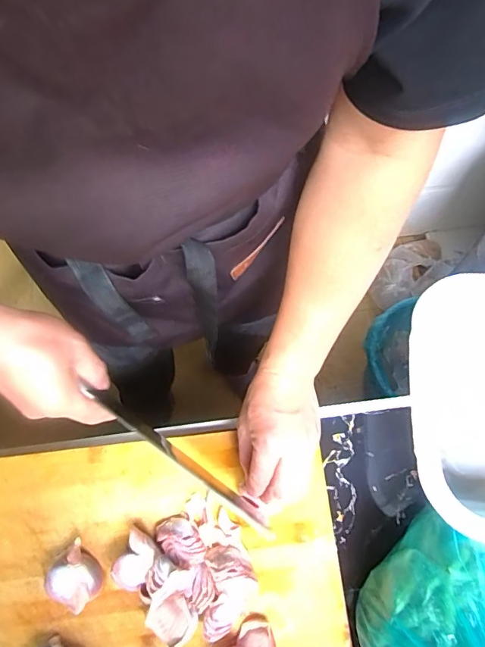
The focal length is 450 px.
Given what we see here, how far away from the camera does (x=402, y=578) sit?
0.381 metres

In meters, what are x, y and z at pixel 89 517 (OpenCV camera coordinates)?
(-0.156, 0.198, 0.458)

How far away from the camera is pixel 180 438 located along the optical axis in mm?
484

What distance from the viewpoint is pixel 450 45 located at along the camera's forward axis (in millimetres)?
216

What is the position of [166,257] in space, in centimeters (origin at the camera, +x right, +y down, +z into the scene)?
(-6.2, -5.3, 36.4)

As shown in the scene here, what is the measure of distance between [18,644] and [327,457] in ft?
1.128

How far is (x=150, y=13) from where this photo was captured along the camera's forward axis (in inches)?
6.35

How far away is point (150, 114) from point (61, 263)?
0.189 m

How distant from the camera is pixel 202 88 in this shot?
0.193 meters

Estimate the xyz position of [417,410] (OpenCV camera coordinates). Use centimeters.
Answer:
(18.5, 9.1, 47.5)

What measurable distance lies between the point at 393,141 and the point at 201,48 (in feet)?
0.545

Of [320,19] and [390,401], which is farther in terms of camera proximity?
[390,401]

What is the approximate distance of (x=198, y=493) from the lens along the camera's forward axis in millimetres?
461

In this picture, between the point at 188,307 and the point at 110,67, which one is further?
the point at 188,307

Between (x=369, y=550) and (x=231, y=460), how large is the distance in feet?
0.669

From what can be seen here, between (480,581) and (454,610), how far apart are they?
29 millimetres

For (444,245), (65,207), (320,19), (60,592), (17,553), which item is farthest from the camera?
(444,245)

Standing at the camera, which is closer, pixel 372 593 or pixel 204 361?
pixel 372 593

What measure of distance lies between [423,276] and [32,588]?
1075mm

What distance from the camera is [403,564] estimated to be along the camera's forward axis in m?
0.388

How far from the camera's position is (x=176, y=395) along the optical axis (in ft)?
3.968

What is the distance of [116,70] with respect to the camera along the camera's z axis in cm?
18.6

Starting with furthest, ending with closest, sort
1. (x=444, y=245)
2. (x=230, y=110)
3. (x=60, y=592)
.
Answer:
1. (x=444, y=245)
2. (x=60, y=592)
3. (x=230, y=110)
